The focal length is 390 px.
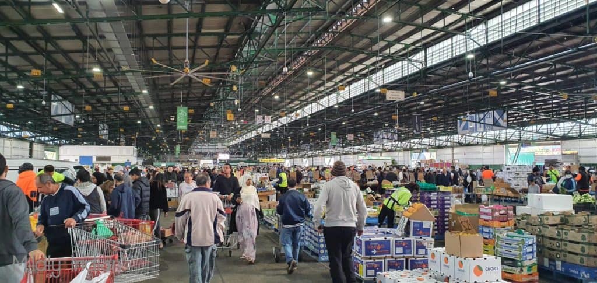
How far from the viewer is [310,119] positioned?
29.6 meters

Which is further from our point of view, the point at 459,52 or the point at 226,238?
the point at 459,52

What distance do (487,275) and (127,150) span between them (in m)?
27.4

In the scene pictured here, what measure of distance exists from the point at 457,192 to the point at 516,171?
970 cm

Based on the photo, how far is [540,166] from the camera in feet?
102

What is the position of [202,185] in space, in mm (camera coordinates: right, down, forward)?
(-1168, 529, 4719)

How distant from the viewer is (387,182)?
16609 millimetres

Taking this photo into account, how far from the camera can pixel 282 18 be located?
11289 mm

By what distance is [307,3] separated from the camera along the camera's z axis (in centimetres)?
1263

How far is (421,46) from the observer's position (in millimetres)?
16953

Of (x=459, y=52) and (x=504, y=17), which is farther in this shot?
(x=459, y=52)

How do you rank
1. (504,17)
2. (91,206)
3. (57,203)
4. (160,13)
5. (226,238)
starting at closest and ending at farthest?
(57,203) < (91,206) < (226,238) < (160,13) < (504,17)

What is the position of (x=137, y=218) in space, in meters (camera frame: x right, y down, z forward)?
(-3.39, 1.62, 8.20)

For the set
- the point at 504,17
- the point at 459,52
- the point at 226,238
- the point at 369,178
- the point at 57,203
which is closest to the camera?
the point at 57,203

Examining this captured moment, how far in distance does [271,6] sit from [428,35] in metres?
8.61

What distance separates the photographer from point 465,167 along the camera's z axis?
3828cm

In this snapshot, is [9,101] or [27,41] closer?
[27,41]

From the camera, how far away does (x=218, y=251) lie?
812 cm

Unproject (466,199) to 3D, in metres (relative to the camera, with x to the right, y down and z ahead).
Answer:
(8.83, 3.07, 20.55)

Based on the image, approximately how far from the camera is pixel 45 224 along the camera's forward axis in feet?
14.8

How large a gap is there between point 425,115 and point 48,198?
29799mm

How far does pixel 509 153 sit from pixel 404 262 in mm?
44939

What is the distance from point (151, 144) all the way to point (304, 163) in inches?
1198
